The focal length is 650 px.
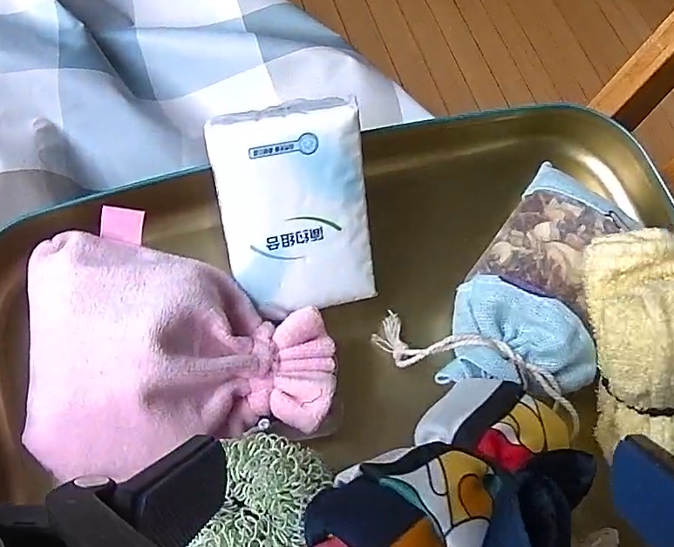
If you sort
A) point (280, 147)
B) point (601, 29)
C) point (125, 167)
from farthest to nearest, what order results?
point (601, 29) → point (125, 167) → point (280, 147)

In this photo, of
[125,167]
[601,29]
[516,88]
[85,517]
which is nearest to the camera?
[85,517]

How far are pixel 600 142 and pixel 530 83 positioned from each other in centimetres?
65.3

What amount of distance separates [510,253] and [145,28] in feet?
0.790

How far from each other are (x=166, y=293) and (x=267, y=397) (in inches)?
1.89

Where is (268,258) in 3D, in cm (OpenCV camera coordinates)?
(-2.4, -0.5, 23.0)

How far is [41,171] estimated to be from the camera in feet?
0.917

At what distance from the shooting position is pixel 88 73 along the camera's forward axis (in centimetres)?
30.0

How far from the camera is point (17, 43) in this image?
0.952ft

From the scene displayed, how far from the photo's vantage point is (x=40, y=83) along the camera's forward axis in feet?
0.954

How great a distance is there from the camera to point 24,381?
0.741ft

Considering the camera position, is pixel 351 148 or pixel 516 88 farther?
pixel 516 88

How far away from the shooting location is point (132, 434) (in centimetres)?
19.3

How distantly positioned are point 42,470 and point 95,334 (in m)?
0.065

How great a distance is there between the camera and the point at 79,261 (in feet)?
0.702

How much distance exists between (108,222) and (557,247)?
176 mm

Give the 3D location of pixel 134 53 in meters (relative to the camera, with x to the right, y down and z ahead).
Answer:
(-0.115, -0.121, 0.336)

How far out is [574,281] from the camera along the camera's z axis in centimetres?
24.4

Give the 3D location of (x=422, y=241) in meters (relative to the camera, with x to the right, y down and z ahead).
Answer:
(0.037, -0.014, 0.282)

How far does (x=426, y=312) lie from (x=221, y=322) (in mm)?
95

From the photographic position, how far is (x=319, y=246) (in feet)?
0.767

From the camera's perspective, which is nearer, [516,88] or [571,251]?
[571,251]

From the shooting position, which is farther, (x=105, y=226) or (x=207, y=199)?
(x=207, y=199)
